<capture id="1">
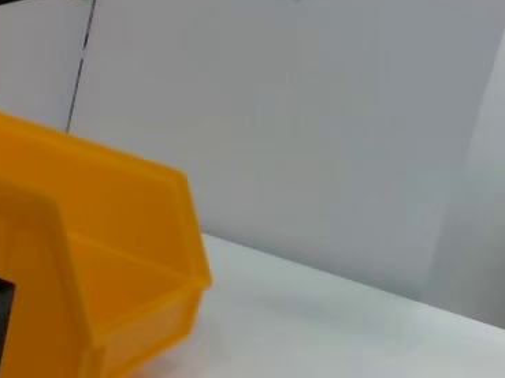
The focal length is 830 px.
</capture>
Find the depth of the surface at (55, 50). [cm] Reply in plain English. It's 81.1 centimeters away.
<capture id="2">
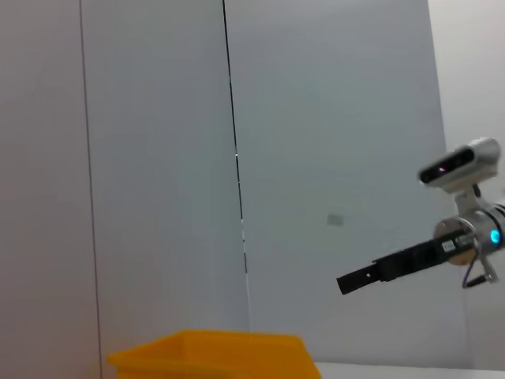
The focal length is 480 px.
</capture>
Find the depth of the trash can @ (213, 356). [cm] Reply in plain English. The trash can @ (213, 356) sits about 63.9 centimeters away.
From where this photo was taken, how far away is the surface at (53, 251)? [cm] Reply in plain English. 58.3 centimeters, roughly.
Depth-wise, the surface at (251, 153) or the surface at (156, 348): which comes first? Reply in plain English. The surface at (156, 348), by the look of it.
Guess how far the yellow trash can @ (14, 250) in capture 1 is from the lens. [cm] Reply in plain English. Looks like 39.8 centimeters.
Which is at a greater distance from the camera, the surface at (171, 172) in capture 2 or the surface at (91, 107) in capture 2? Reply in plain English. It would be the surface at (171, 172) in capture 2.
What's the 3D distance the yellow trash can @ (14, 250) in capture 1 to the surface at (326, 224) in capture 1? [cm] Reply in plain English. 47.5 centimeters
